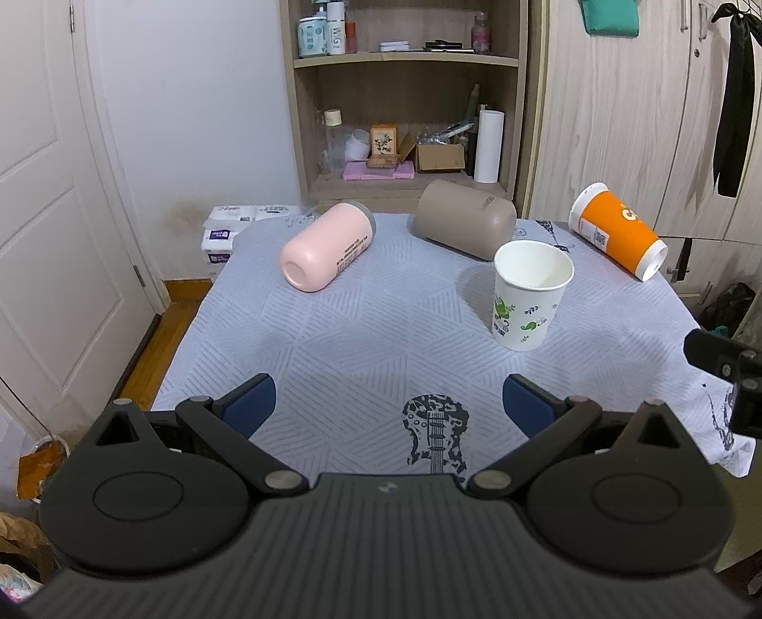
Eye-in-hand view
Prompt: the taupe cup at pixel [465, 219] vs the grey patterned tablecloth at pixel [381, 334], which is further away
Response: That would be the taupe cup.

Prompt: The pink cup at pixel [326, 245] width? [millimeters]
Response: I'd say 60 mm.

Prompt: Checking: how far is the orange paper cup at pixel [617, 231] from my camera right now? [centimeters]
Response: 37.8 cm.

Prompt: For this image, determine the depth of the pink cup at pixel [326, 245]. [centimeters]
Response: Its depth is about 35.0 cm.

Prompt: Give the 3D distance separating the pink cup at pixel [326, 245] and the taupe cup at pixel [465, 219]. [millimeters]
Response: My estimate is 152 mm.

